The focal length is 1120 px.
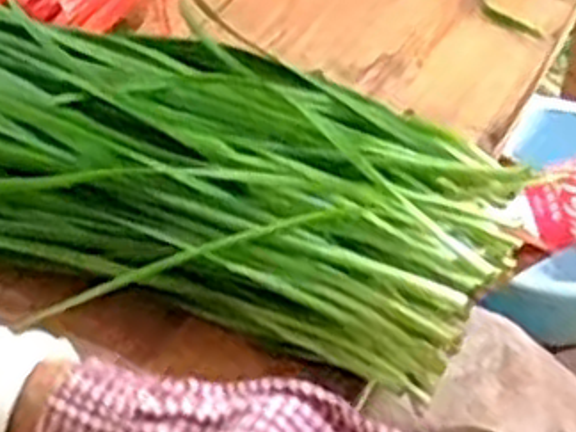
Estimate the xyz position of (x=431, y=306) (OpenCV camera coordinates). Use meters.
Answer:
(0.059, 0.038, 0.478)

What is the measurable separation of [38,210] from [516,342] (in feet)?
1.914

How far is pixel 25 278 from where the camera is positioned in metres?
0.520

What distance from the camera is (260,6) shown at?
73.3cm

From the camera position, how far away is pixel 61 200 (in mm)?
525

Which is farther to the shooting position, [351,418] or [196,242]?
[196,242]

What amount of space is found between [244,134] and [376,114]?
7.5 centimetres

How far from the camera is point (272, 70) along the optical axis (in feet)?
1.953

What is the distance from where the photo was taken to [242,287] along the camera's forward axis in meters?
0.498

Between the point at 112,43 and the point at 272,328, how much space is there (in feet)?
0.626

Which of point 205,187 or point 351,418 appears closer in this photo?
point 351,418

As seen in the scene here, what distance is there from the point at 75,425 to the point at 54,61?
0.282m

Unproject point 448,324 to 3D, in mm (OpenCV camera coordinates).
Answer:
(66, 45, 473)

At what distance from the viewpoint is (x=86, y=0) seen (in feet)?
2.181

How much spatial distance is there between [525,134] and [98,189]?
0.809 meters

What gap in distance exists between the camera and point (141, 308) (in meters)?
0.510

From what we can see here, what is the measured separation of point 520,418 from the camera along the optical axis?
36.32 inches

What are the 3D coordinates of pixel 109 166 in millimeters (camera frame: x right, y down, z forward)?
(-85, -24, 526)

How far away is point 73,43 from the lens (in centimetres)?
59.2

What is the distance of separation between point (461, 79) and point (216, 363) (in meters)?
0.282
